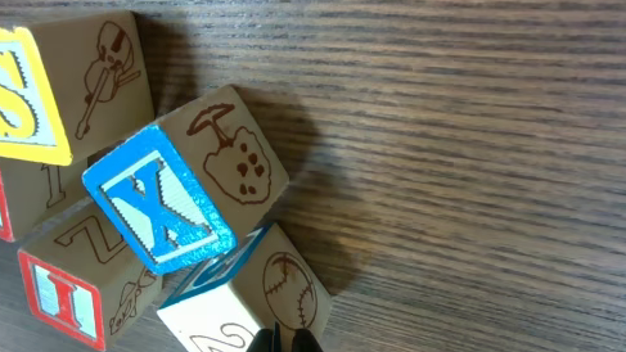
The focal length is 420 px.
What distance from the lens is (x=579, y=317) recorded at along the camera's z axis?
101 mm

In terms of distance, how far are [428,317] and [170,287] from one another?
8.8 cm

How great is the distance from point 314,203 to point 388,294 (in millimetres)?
33

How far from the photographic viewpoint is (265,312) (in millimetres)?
97

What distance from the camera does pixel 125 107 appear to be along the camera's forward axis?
0.101 m

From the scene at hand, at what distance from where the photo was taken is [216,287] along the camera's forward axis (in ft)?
0.307

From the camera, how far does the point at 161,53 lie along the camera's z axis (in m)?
0.105

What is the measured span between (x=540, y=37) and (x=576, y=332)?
0.071 m

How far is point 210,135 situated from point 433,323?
7.9 cm

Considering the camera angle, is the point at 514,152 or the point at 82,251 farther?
the point at 82,251

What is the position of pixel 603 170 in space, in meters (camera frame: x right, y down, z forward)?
(0.057, -0.001, 0.086)

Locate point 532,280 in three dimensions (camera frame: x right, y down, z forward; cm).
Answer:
(5.2, 2.5, 10.1)

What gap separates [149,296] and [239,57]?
0.289 feet

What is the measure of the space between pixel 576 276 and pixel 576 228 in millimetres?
13

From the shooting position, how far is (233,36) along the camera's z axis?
0.097 metres

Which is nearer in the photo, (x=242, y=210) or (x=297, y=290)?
(x=242, y=210)

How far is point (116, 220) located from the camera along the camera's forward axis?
0.092 m

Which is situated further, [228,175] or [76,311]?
[76,311]

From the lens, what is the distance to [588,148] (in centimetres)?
8.5

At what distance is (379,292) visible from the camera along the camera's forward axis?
0.380 ft

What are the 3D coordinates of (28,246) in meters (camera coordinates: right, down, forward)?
(-0.082, 0.020, 0.114)
